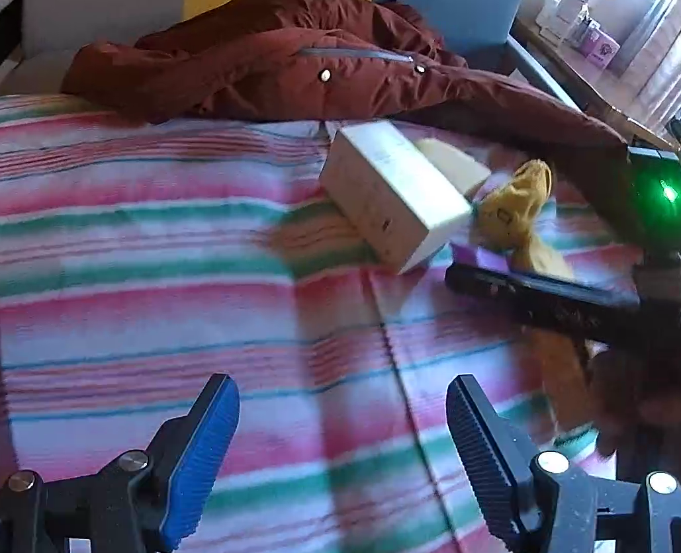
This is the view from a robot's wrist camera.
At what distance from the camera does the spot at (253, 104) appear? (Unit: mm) That's 298 millimetres.
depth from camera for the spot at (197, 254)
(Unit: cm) The depth is 23.9 centimetres.
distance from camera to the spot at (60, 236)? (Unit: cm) Close to 21.4 centimetres.
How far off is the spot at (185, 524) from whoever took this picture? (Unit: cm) 6.9 centimetres or so.
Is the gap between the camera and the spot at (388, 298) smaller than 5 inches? No
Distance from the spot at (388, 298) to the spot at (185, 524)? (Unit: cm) Around 20.7 centimetres, point to point.
